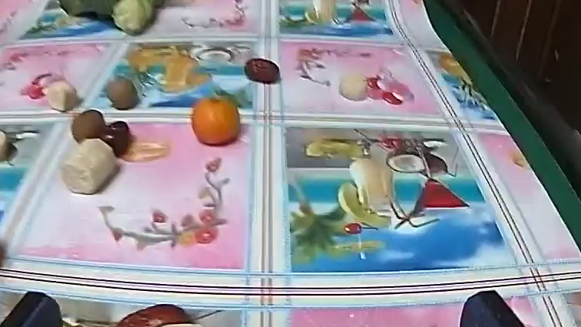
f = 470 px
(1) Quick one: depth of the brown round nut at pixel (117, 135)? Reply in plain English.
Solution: I'd estimate 0.287 m.
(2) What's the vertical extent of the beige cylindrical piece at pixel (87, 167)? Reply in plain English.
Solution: I'd say 0.024 m.
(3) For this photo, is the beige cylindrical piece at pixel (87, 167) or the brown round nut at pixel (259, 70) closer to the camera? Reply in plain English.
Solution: The beige cylindrical piece.
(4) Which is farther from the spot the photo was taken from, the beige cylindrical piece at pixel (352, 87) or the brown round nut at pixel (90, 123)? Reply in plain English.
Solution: The beige cylindrical piece.
